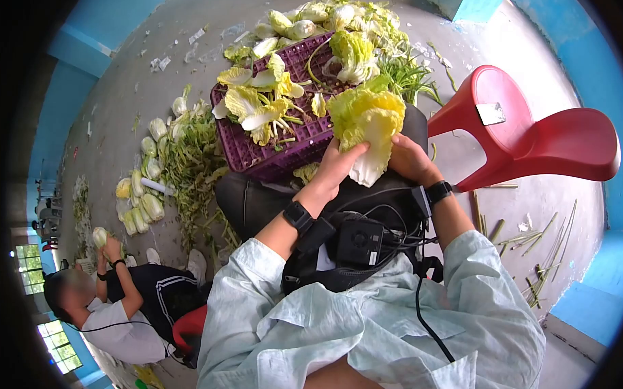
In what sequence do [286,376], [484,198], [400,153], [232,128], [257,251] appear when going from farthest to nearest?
[484,198]
[232,128]
[400,153]
[257,251]
[286,376]

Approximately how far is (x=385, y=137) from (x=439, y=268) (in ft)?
1.067

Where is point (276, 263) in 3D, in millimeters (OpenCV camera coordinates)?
(-63, 120, 351)

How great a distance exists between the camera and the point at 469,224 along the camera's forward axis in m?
0.332

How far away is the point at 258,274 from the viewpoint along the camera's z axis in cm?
33.2

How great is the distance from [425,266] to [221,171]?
1005 mm

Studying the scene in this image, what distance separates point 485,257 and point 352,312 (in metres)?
0.275

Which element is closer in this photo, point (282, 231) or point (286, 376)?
point (286, 376)

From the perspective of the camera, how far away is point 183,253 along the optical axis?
1130mm

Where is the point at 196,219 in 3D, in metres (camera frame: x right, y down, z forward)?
(-0.699, 0.146, 1.123)

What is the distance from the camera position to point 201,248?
1107 millimetres

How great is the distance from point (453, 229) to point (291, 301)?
32.3cm

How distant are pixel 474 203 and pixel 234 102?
1177mm

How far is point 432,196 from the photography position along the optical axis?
1.241 feet

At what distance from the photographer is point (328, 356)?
0.559 feet

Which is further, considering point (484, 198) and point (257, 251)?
point (484, 198)

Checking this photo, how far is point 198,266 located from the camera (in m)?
1.044

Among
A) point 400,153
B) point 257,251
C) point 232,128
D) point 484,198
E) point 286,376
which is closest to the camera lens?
point 286,376

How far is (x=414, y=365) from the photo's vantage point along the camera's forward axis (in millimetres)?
110

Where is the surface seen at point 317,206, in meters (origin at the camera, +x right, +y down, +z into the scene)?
(0.011, 0.022, 0.381)

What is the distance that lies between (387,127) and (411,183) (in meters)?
0.138

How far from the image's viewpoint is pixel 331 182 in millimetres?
382
